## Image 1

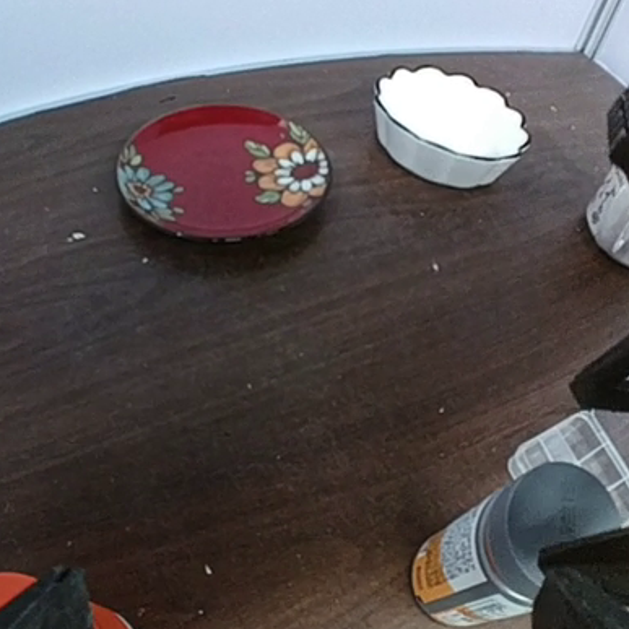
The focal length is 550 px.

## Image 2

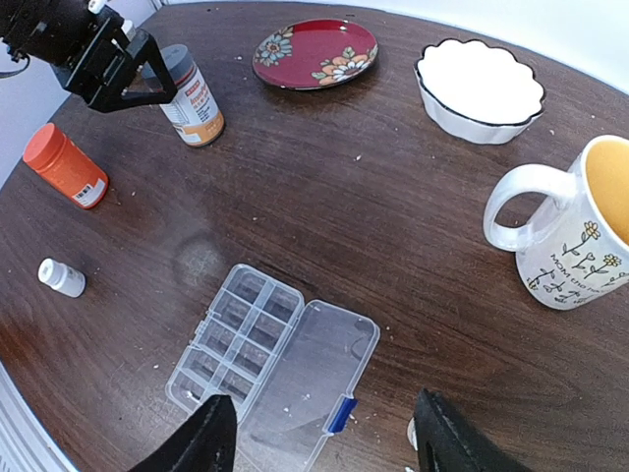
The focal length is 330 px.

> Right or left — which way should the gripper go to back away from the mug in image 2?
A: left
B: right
A
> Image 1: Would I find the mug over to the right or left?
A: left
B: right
B
